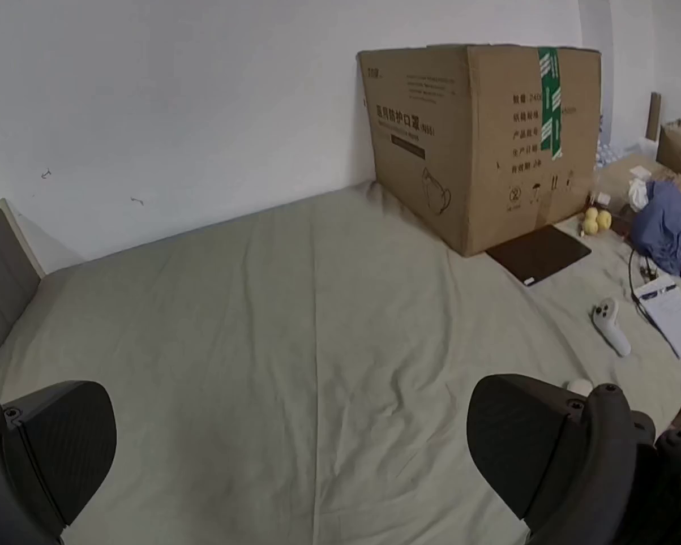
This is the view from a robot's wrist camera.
The picture puts the surface at column 372, row 327 at a depth of sixty-five centimetres.
Between the surface at column 441, row 36 and the surface at column 360, row 293, the one that comes first in depth is the surface at column 360, row 293.
Along the camera's viewing axis, the surface at column 414, row 259 is eighty centimetres out.
In the real scene, the surface at column 208, row 101 and the surface at column 441, row 36 are separated by ninety-three centimetres, point to point.
From the look of it, the surface at column 441, row 188 is eighty centimetres from the camera.
The 3D distance between the surface at column 414, row 259 and the surface at column 360, row 293 comes to eighteen centimetres.
The depth at the surface at column 38, row 289 is ninety centimetres.
